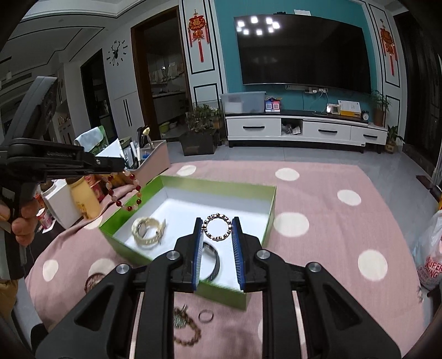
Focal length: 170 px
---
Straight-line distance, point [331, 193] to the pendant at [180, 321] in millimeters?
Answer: approximately 420 mm
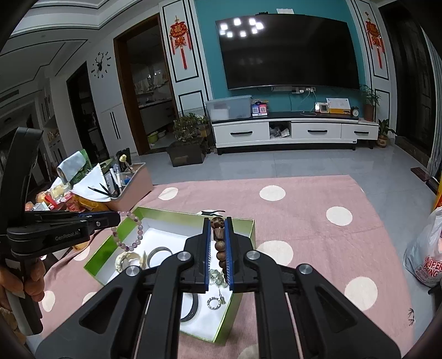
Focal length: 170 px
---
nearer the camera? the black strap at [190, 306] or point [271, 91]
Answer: the black strap at [190, 306]
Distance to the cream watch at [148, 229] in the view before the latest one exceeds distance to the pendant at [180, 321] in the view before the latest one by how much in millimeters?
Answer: approximately 170 mm
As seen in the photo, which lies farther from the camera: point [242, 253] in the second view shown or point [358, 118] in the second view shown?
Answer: point [358, 118] in the second view shown
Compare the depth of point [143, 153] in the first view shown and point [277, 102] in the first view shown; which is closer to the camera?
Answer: point [143, 153] in the first view shown
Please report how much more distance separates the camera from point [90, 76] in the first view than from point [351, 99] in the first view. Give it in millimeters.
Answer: approximately 1038 mm
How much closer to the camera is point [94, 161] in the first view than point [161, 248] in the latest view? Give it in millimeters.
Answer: 187 mm
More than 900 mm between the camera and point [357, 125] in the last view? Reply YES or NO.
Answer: YES
